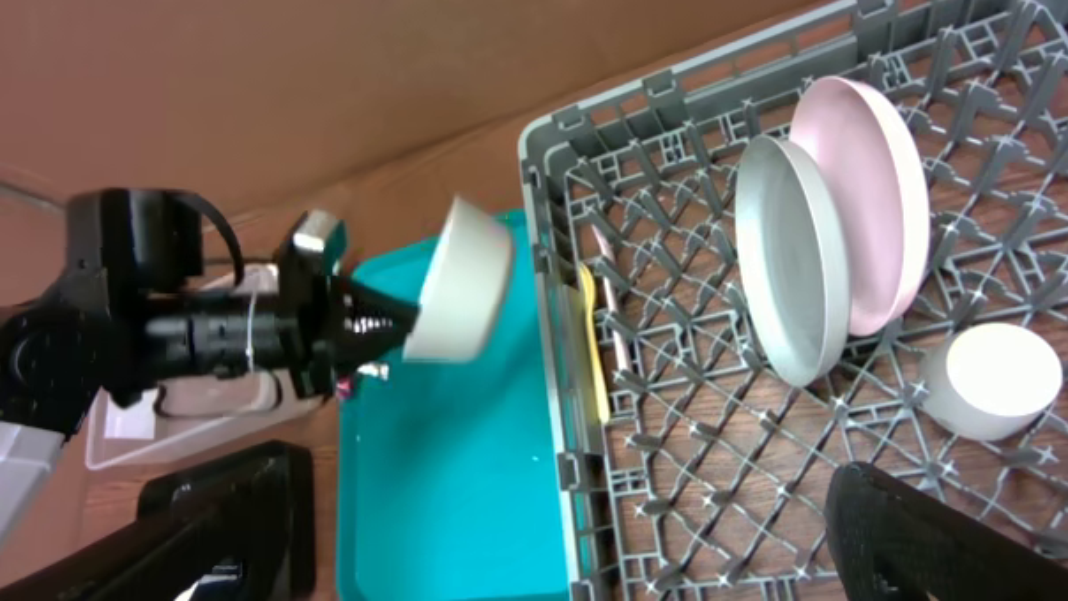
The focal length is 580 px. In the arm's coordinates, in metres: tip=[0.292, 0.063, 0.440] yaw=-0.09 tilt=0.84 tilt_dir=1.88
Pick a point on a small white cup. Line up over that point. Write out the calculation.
Small white cup: pixel (992, 370)
Going straight down, the gripper lands at: (768, 476)
Offset right in the picture ~ 0.146 m
Offset up in the picture ~ 0.063 m
Picture right, in the arm's axes = (cos(yaw), sin(yaw)) = (cos(-0.09), sin(-0.09)) = (0.996, -0.090)
Picture up, in the arm's axes = (-sin(yaw), cos(yaw)) = (0.090, 0.996)
Move = offset right * picture right + offset up * picture up = 0.146 * (0.996, -0.090) + 0.063 * (0.090, 0.996) = (0.151, 0.050) m
Goal = tip + move = (0.292, 0.063) + (0.151, 0.050) = (0.443, 0.113) m
Distance to move = sqrt(0.151**2 + 0.050**2) = 0.159 m
Lined up before moving (within 0.02 m)? 0.159 >= 0.02, so no
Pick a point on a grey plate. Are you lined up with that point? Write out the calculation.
Grey plate: pixel (787, 223)
Going straight down, the gripper lands at: (768, 476)
Offset right in the picture ~ 0.040 m
Offset up in the picture ~ 0.183 m
Picture right, in the arm's axes = (cos(yaw), sin(yaw)) = (cos(-0.09), sin(-0.09)) = (0.996, -0.090)
Picture up, in the arm's axes = (-sin(yaw), cos(yaw)) = (0.090, 0.996)
Move = offset right * picture right + offset up * picture up = 0.040 * (0.996, -0.090) + 0.183 * (0.090, 0.996) = (0.056, 0.179) m
Goal = tip + move = (0.292, 0.063) + (0.056, 0.179) = (0.348, 0.242) m
Distance to move = sqrt(0.056**2 + 0.179**2) = 0.188 m
Lined up (within 0.02 m)? 0.188 >= 0.02, so no
